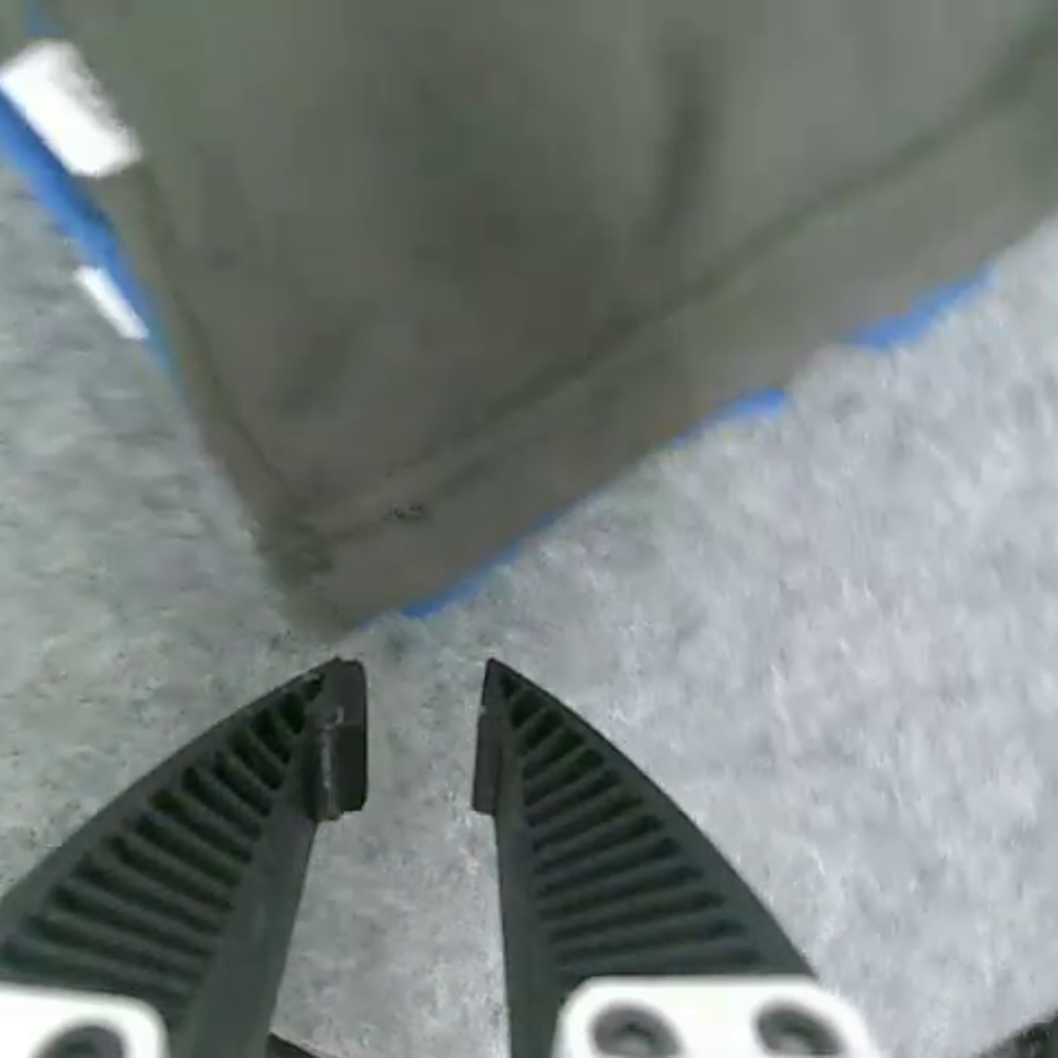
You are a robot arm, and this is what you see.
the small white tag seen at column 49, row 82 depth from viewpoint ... 12 cm
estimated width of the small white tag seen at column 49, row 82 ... 1 cm
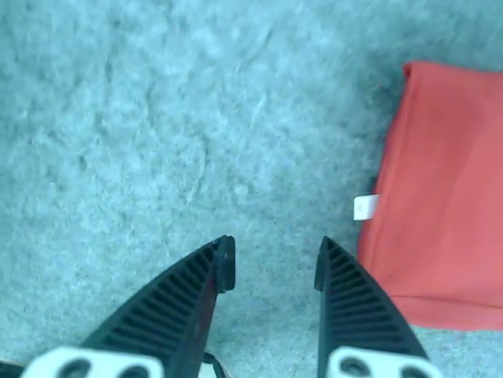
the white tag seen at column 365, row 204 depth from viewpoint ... 22 cm
